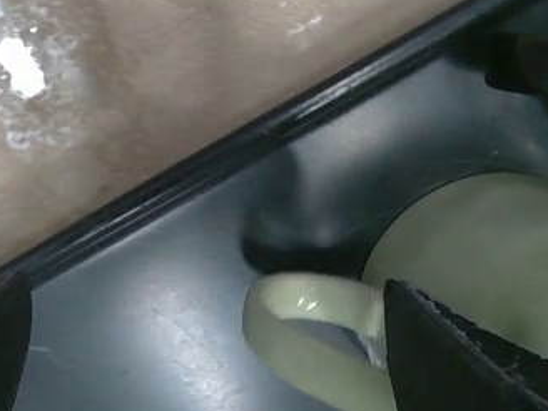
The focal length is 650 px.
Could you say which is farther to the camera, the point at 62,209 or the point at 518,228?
the point at 62,209

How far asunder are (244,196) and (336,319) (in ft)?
0.156

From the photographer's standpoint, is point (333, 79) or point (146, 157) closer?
point (333, 79)

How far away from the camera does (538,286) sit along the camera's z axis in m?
0.147

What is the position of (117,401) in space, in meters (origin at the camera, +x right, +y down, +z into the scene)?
(-0.052, 0.066, 0.217)

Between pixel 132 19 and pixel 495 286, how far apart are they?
0.388 feet

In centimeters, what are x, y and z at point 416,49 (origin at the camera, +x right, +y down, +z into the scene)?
(3.6, -4.0, 16.6)

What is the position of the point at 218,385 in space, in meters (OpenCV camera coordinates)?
(-0.019, 0.060, 0.219)

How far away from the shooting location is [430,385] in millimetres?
115

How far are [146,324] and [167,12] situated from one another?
98 millimetres

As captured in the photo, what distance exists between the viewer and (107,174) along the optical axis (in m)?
0.193

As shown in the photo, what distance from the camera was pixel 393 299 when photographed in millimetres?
140

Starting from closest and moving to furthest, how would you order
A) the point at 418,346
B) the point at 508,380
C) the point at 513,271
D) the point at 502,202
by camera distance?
the point at 508,380, the point at 418,346, the point at 513,271, the point at 502,202

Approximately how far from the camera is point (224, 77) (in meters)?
0.188

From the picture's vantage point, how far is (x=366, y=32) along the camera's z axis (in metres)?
0.189

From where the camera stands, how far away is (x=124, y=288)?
20.4cm

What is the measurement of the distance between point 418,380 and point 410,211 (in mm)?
90

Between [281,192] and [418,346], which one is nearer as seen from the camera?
[418,346]

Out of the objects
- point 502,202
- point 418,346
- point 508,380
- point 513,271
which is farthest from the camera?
point 502,202

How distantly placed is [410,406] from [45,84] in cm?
12.9

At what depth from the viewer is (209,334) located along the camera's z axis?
0.213 metres

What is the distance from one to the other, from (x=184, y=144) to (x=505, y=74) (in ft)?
0.295

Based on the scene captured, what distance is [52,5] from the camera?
0.176 meters
